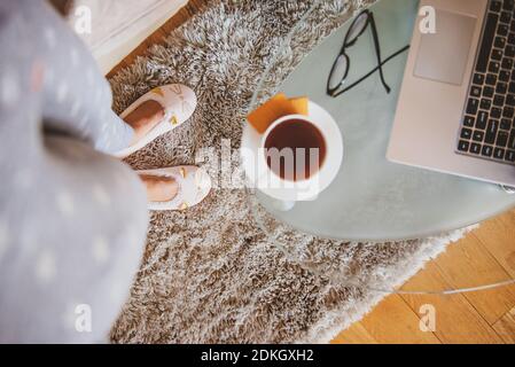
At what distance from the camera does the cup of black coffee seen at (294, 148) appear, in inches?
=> 41.9 in from the camera.
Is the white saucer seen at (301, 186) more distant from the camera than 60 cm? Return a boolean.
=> True
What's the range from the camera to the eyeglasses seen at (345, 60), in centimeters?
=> Its depth is about 113.2 cm.
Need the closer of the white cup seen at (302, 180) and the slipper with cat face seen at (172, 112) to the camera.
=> Closer: the white cup
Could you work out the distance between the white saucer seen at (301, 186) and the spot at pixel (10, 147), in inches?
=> The distance is about 17.3 in.
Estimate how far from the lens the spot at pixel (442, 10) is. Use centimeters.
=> It's 108.4 cm away.
